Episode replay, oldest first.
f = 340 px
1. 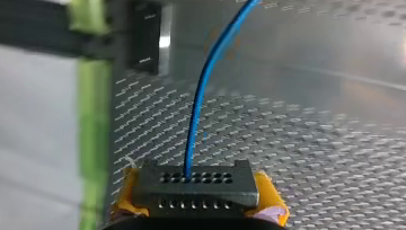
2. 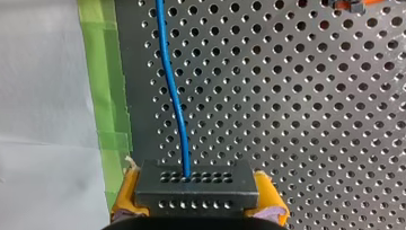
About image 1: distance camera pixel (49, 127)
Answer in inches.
It's roughly 22.2in from the lens.
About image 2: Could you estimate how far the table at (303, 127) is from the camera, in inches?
About 14.2in from the camera.
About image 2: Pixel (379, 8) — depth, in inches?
Looks like 12.0in.
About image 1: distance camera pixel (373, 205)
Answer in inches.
19.1in or so.
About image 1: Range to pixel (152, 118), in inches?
About 20.4in.
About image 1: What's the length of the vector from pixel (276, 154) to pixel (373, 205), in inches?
6.0in
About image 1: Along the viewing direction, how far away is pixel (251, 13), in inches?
The depth is 17.4in.
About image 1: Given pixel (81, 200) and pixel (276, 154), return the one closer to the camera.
Pixel (276, 154), I think.
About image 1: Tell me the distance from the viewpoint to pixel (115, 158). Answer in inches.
The camera is 21.8in from pixel (115, 158).
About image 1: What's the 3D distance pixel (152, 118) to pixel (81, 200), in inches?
I get 8.7in.
